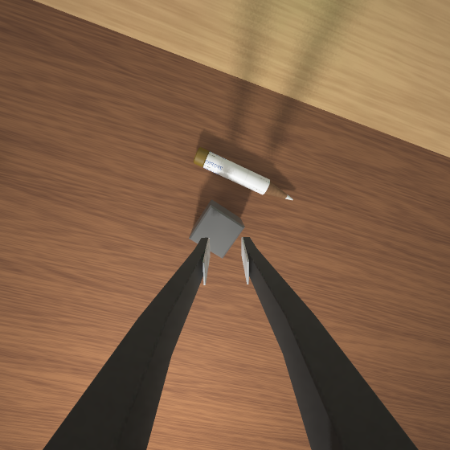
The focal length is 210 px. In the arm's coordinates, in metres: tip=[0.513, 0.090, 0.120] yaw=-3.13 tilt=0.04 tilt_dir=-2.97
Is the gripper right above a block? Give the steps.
Block: at (217, 228)
Where the gripper would land: (224, 236)
Error right in the picture ≈ -0.006 m
Error up in the picture ≈ 0.007 m
Picture right, in the arm's axes = (cos(yaw), sin(yaw)) = (cos(-3.13), sin(-3.13)) = (-1.000, -0.012)
Picture up, in the arm's axes = (-sin(yaw), cos(yaw)) = (0.012, -1.000)
Move = error right · picture right + error up · picture up = -0.006 · (-1.000, -0.012) + 0.007 · (0.012, -1.000) = (0.006, -0.007) m
Target = tip + move = (0.513, 0.090) + (0.006, -0.007) = (0.519, 0.083) m
Length of the move = √(0.006² + (-0.007)²) = 0.009 m
Lined up (within 0.02 m)? 0.009 < 0.02, so yes
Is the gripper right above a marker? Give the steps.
Marker: at (237, 173)
Where the gripper would land: (224, 236)
Error right in the picture ≈ 0.013 m
Error up in the picture ≈ 0.050 m
Picture right, in the arm's axes = (cos(yaw), sin(yaw)) = (cos(-3.13), sin(-3.13)) = (-1.000, -0.012)
Picture up, in the arm's axes = (-sin(yaw), cos(yaw)) = (0.012, -1.000)
Move = error right · picture right + error up · picture up = 0.013 · (-1.000, -0.012) + 0.050 · (0.012, -1.000) = (-0.012, -0.050) m
Target = tip + move = (0.513, 0.090) + (-0.012, -0.050) = (0.501, 0.040) m
Length of the move = √((-0.012)² + (-0.050)²) = 0.051 m
Lined up (within 0.02 m)? 0.051 ≥ 0.02, so no
